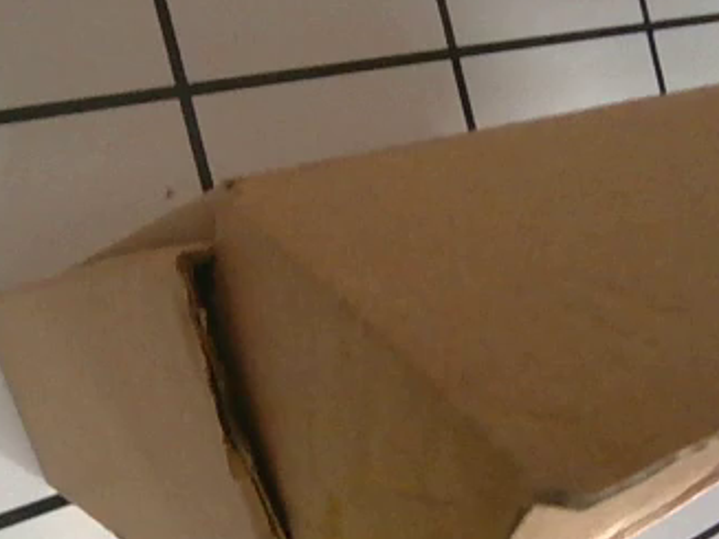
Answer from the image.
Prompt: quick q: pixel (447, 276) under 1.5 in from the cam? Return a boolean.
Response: False

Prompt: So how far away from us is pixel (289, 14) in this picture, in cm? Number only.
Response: 27.0

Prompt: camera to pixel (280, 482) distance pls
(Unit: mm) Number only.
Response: 96

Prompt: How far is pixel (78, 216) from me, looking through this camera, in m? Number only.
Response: 0.231

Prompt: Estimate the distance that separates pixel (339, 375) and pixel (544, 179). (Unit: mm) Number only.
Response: 37

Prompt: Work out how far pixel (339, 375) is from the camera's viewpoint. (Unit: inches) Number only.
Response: 3.1

